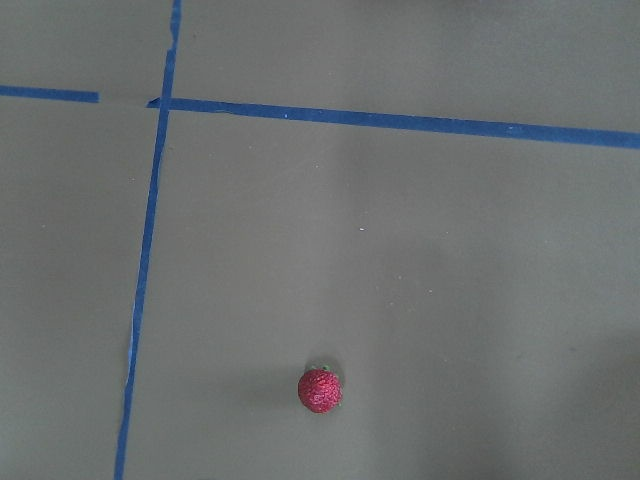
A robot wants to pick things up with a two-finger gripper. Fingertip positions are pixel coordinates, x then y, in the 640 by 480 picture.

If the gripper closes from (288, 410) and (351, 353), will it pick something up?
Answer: Yes

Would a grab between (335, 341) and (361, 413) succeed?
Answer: No

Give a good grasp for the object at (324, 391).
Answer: [[296, 361], [347, 412]]

